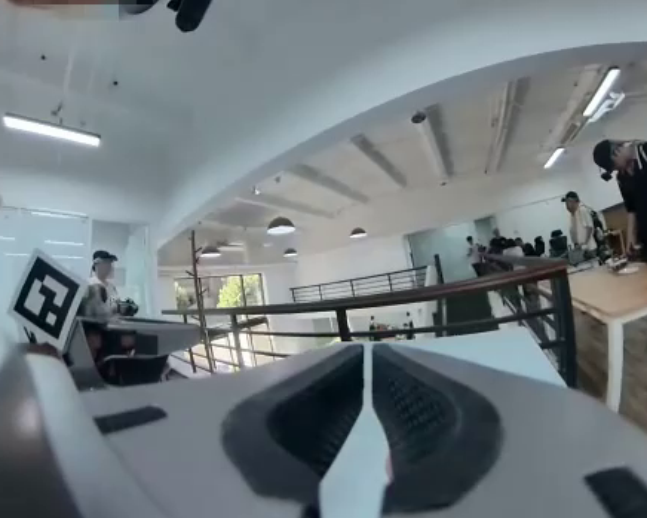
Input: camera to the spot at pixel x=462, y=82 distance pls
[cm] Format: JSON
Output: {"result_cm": 89.8}
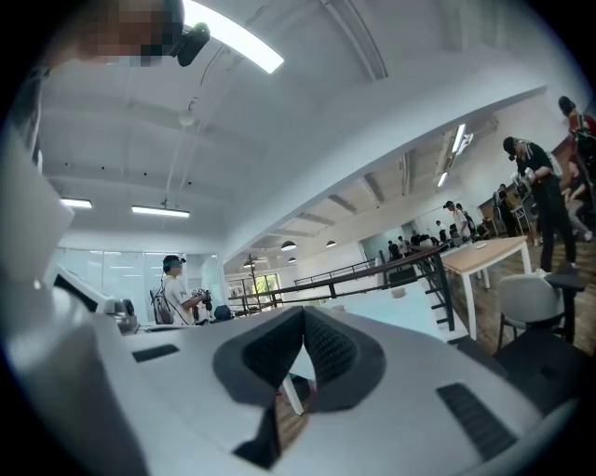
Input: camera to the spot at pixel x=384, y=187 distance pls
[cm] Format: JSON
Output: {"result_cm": 502.7}
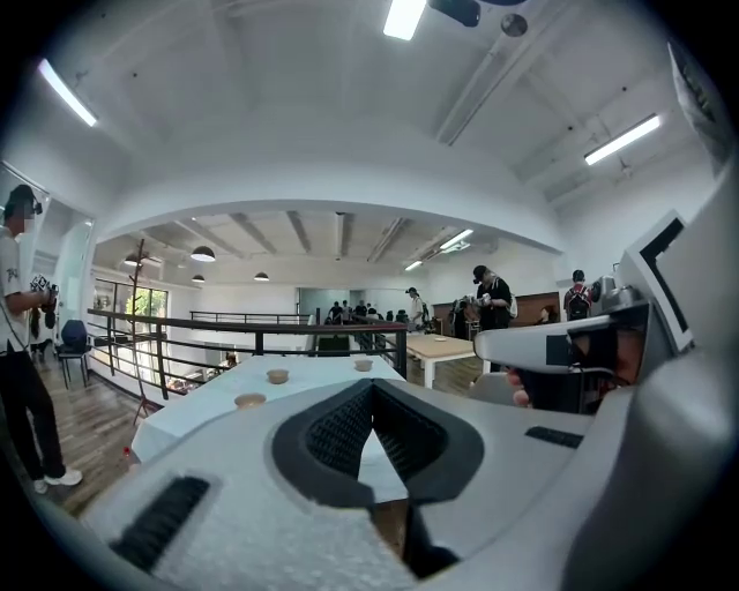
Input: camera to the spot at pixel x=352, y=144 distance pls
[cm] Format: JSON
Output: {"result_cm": 159.2}
